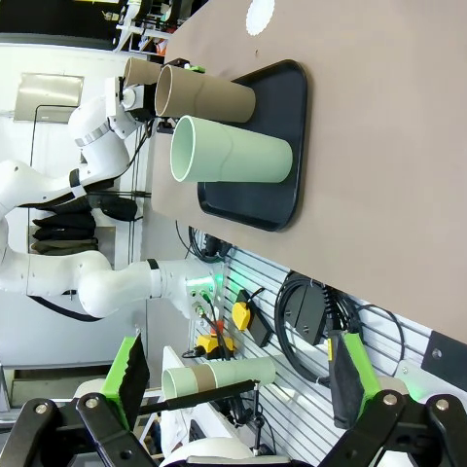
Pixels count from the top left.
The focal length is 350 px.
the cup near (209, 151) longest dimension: 172 millimeters
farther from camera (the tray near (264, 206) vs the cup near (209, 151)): the tray
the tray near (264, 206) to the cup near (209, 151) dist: 172 millimeters
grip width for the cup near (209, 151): 74 millimeters
